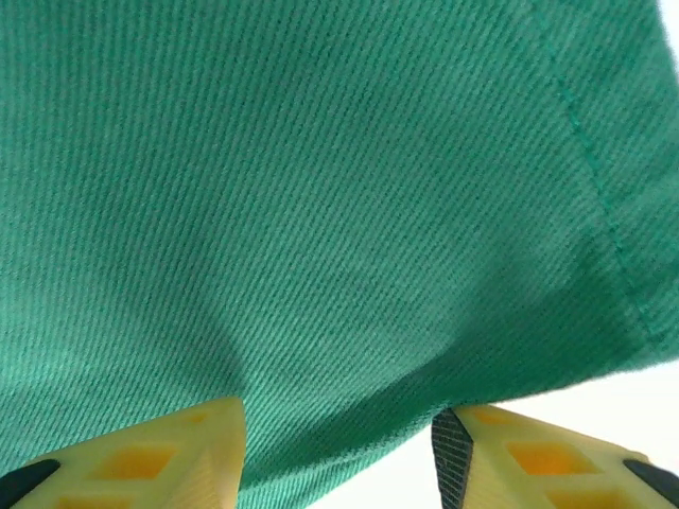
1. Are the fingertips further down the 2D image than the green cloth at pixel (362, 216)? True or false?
true
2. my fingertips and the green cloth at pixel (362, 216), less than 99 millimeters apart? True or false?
true
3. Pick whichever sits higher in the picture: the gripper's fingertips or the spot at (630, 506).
the gripper's fingertips
